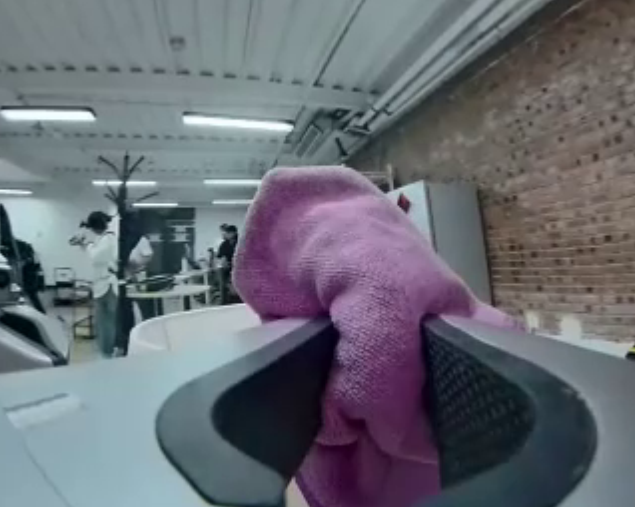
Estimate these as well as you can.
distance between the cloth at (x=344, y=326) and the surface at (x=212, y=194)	5.55 metres.
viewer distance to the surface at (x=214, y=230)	5.43 metres.
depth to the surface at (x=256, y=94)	2.82 metres.
